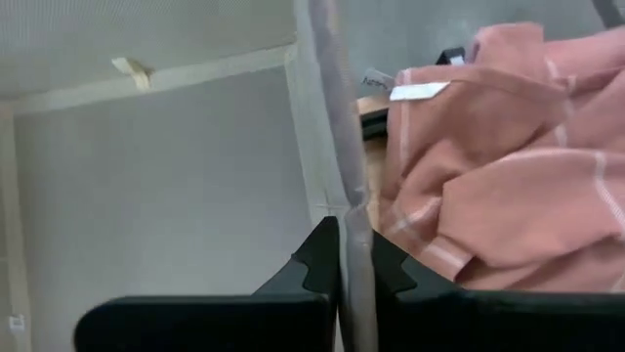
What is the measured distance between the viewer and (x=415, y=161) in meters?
0.28

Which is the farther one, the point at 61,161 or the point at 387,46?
the point at 387,46

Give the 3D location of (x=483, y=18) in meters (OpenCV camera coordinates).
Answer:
(0.176, -0.163, 0.320)

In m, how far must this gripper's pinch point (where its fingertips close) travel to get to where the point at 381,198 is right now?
0.19

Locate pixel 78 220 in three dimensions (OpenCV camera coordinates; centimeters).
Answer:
(-18.8, 3.5, 25.0)

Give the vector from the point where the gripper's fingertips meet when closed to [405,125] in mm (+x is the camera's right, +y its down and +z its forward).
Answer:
(70, -63, 163)

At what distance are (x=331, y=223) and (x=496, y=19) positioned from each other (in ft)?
1.11

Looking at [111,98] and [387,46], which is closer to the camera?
[111,98]

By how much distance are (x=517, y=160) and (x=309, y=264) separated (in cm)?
24.2

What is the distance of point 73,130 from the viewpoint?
25.2 cm

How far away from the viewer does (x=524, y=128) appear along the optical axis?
0.26 meters

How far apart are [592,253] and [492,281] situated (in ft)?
0.26

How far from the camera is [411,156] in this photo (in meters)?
0.28

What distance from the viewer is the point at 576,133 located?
0.828 feet

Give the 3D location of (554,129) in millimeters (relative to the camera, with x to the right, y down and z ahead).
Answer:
(198, -39, 256)

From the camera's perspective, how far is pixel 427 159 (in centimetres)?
27.3

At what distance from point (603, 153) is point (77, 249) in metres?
0.42

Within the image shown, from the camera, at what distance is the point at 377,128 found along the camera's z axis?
0.29 metres

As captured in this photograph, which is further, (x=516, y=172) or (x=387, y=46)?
(x=387, y=46)

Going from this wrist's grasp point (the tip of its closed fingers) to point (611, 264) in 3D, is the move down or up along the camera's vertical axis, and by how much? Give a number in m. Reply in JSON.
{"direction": "down", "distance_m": 0.049}

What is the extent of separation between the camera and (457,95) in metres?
0.27

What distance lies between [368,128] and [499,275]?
15.9 centimetres

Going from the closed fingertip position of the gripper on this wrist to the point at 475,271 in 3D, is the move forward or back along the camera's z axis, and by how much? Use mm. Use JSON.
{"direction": "forward", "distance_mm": 129}

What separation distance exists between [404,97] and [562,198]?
0.14 meters

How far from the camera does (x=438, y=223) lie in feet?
0.81
